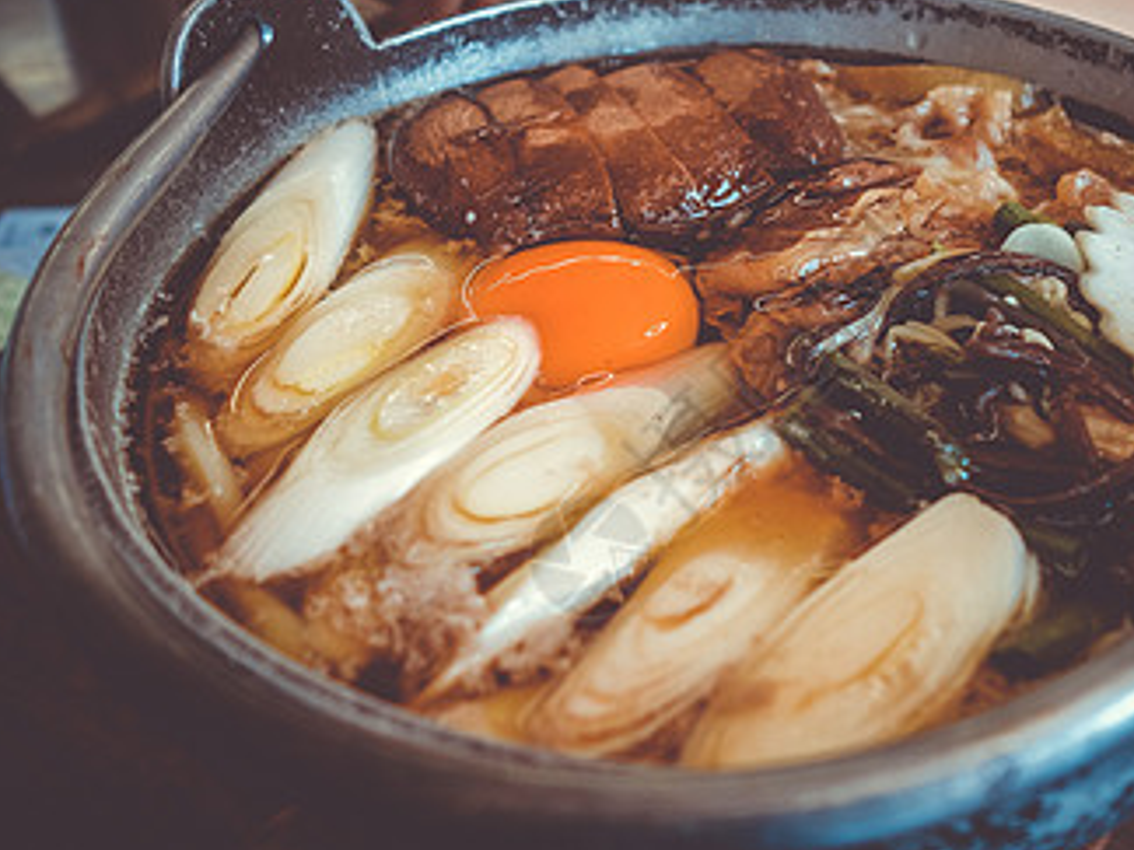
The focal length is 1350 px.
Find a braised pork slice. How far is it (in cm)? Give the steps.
Location: (631, 159)
Endpoints: (568, 68), (684, 232)
Size in pixels = √((684 − 568)² + (232 − 68)²) = 201 px
Physical size ≈ 4.3 cm
Depth = focal length × physical size ÷ size in pixels = 1350 × 4.3 ÷ 201 = 28.9 cm
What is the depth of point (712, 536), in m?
0.23
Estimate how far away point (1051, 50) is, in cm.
29.7
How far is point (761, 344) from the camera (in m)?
0.26
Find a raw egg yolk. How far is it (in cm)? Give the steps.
Location: (589, 306)
Endpoints: (467, 288), (698, 320)
Size in pixels = √((698 − 467)² + (320 − 288)²) = 233 px
Physical size ≈ 4.7 cm
Depth = focal length × physical size ÷ size in pixels = 1350 × 4.7 ÷ 233 = 27.2 cm
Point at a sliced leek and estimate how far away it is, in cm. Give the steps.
Location: (603, 554)
Endpoints: (425, 697), (768, 425)
Size in pixels = √((768 − 425)² + (697 − 425)²) = 438 px
Physical size ≈ 7.3 cm
Depth = focal length × physical size ÷ size in pixels = 1350 × 7.3 ÷ 438 = 22.5 cm
